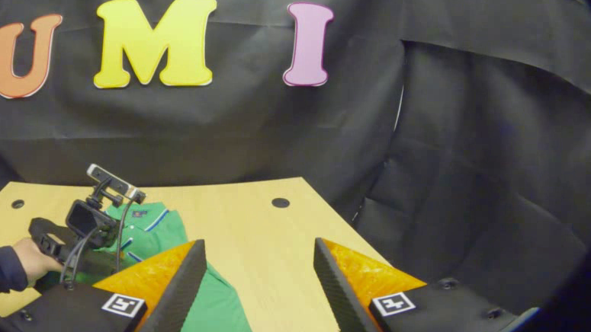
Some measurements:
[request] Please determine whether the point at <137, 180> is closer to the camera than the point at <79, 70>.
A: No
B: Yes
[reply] A
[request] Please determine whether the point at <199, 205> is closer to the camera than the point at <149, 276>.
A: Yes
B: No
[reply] B
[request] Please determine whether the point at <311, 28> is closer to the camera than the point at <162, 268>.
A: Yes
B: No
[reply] B
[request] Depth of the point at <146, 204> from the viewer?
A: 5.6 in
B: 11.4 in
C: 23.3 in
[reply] C
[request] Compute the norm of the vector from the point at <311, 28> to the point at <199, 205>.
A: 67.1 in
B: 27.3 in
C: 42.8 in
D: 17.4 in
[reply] B
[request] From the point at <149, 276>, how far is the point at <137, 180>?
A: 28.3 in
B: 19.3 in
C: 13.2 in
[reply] A
